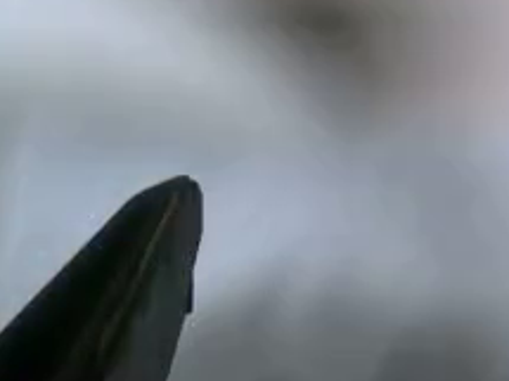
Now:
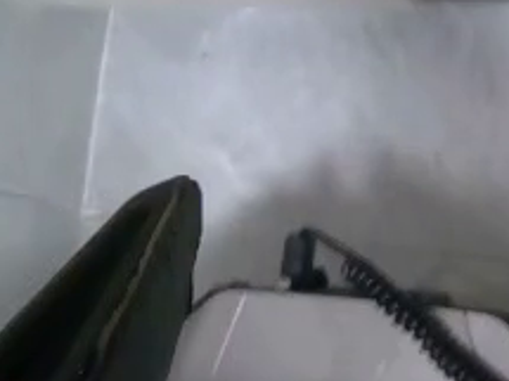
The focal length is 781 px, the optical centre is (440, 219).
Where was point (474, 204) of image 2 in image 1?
[449, 330]
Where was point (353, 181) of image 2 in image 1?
[312, 298]
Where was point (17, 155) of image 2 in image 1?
out of view
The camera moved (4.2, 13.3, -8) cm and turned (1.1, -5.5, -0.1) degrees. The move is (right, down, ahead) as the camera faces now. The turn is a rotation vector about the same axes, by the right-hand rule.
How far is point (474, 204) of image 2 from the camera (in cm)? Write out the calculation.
Match in image 1: (449, 330)
Lens distortion: small
With the camera's turn undone = (449, 330) rotated by (-1.1, 5.5, 0.1) degrees = (524, 346)
Parallax in y = 346 − 204 = 142 px
Pixels from centre = 346 − 219 = 127 px
Depth = (focal length × move down − pixels from centre × move ahead) / parallax = (781 × 13.3 − 127 × (-8)) / 142 = (10387.3 − (-1016)) / 142 = 11403.3 / 142 = 80.3 cm
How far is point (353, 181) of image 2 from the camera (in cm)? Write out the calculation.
Match in image 1: (312, 298)
Lens distortion: small
With the camera's turn undone = (312, 298) rotated by (-1.1, 5.5, 0.1) degrees = (388, 312)
Parallax in y = 312 − 181 = 131 px
Pixels from centre = 312 − 219 = 93 px
Depth = (focal length × move down − pixels from centre × move ahead) / parallax = (781 × 13.3 − 93 × (-8)) / 131 = (10387.3 − (-744)) / 131 = 11131.3 / 131 = 85.0 cm
